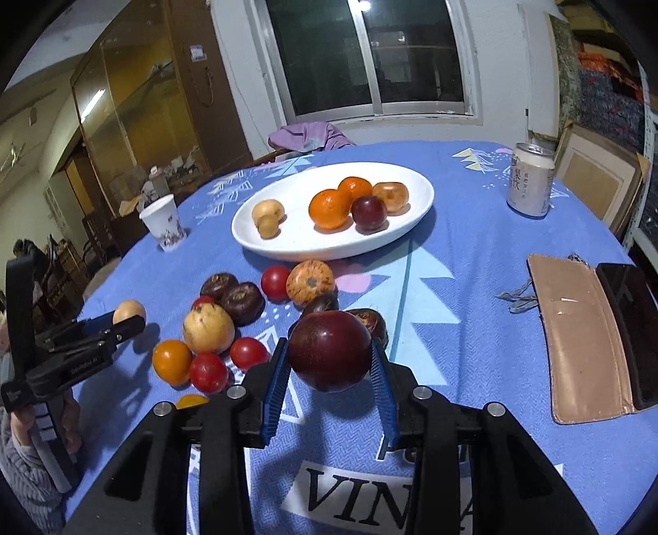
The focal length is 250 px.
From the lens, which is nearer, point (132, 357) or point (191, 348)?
point (191, 348)

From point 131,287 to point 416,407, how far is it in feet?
1.409

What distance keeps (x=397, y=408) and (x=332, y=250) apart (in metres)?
0.160

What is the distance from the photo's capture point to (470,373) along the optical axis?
0.138 metres

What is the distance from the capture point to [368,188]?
29.4cm

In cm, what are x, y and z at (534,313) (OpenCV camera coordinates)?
(16.6, 2.6, 15.7)

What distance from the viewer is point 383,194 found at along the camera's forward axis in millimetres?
272

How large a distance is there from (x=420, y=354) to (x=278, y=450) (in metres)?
0.114

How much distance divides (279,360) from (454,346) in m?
0.123

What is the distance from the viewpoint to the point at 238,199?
474mm

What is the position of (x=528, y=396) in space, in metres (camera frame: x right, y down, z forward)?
(0.127, 0.075, 0.113)

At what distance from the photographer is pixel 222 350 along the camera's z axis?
0.603 feet

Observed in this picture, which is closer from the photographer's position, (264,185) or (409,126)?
(264,185)

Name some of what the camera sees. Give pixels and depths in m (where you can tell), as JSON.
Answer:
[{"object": "tan wallet", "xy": [575, 338]}, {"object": "drink can", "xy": [530, 185], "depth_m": 0.225}, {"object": "dark phone", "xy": [633, 329]}, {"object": "dark red plum", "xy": [329, 350], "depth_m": 0.107}, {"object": "purple cloth", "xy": [309, 136], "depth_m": 1.035}, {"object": "white oval dish", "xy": [288, 246]}]

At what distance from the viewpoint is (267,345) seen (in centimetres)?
19.6

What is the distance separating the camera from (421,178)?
30.2 centimetres

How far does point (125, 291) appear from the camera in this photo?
0.312 meters

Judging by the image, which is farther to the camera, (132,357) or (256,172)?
(256,172)
